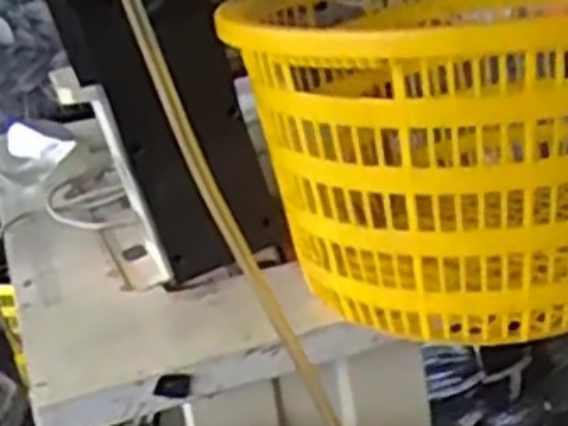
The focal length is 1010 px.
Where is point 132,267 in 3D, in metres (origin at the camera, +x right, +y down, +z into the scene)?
(-0.176, 0.065, 1.191)

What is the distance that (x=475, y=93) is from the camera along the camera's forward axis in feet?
2.542

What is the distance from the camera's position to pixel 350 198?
33.64 inches

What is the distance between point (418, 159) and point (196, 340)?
32.0cm

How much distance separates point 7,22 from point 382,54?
5.190ft

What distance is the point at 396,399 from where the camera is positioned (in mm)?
1140

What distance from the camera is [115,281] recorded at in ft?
3.862

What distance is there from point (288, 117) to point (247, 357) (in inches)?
9.24

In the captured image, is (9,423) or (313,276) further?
(9,423)

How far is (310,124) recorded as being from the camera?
2.811ft

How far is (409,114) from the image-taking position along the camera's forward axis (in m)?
0.776

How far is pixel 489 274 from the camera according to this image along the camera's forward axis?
83.3 cm

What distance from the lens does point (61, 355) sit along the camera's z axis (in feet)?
3.109

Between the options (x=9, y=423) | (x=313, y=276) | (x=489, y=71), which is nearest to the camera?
(x=489, y=71)

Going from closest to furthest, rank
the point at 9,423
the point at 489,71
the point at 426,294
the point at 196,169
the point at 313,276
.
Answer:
1. the point at 196,169
2. the point at 489,71
3. the point at 426,294
4. the point at 313,276
5. the point at 9,423

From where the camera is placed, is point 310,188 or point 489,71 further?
point 310,188

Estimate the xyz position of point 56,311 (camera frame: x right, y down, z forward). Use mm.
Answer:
(-249, 109, 1120)

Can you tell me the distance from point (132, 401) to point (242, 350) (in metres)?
0.110

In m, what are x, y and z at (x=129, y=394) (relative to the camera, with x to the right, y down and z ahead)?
(-0.139, 0.164, 0.917)

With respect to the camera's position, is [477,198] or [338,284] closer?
[477,198]

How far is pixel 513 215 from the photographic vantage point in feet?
2.651

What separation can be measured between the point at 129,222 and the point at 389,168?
2.001 feet

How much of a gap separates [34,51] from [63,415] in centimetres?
150.7
